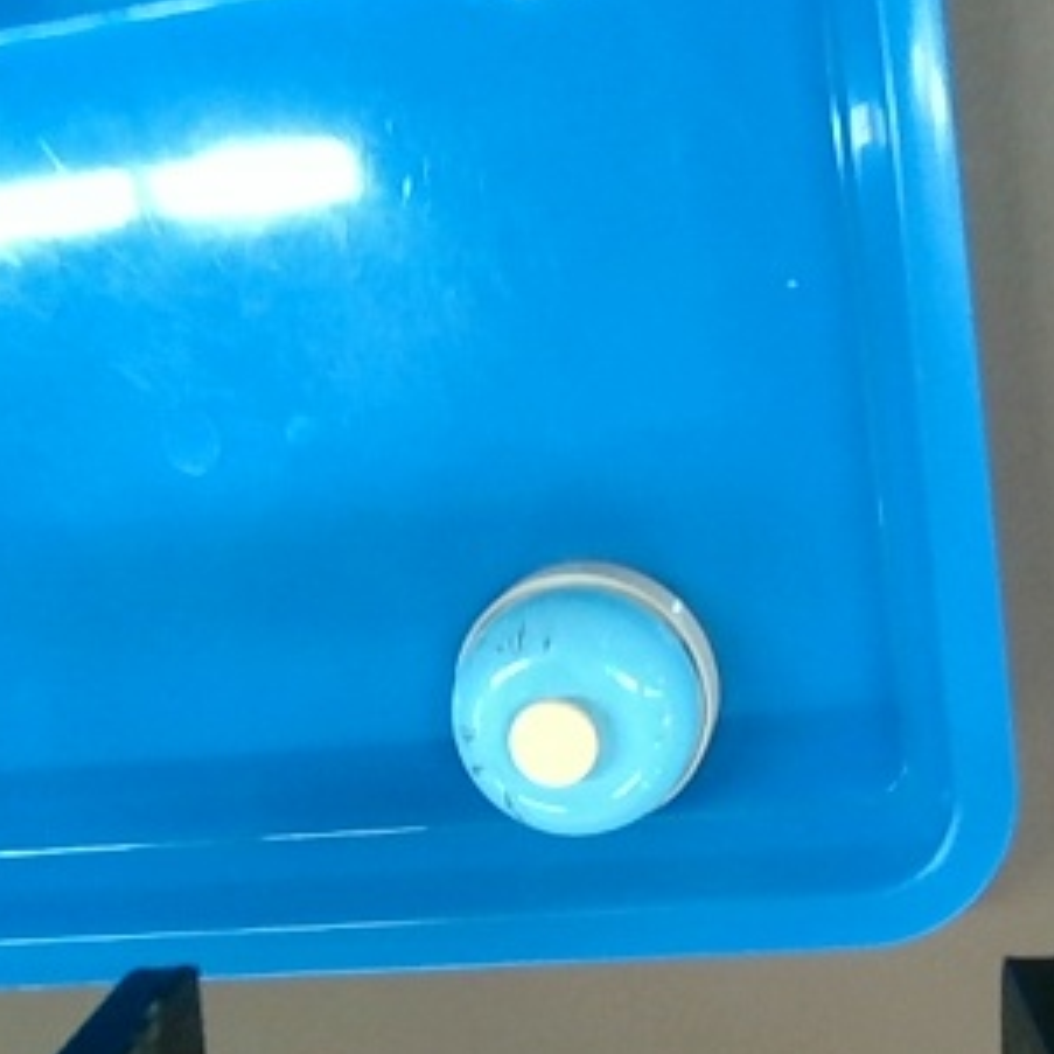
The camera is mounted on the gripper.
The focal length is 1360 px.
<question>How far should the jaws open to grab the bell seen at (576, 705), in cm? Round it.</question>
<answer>6</answer>
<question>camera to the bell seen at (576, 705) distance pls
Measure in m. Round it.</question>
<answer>0.30</answer>
